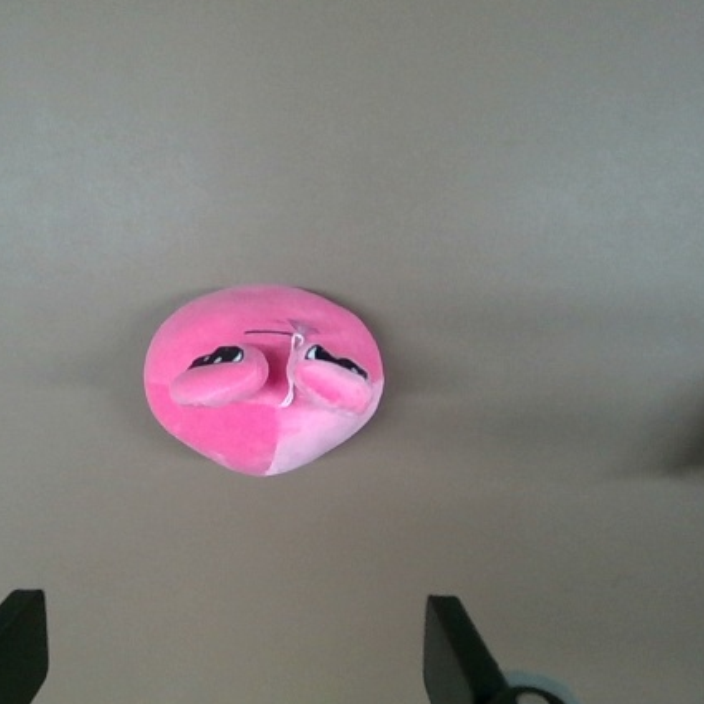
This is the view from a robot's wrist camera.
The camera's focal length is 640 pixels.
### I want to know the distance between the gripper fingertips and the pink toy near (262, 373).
0.256 m.

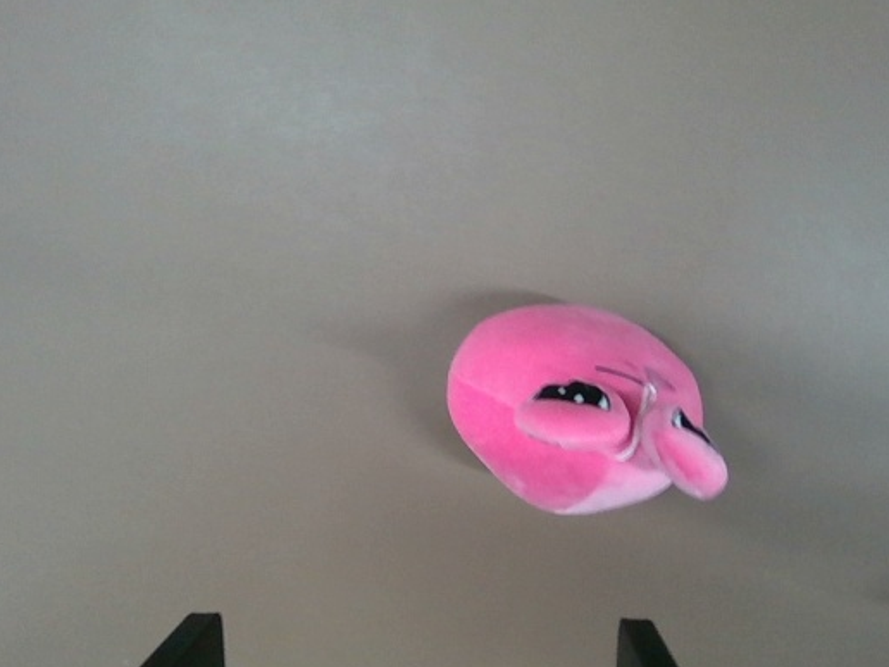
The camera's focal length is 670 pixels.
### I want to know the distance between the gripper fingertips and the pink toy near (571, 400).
0.248 m.

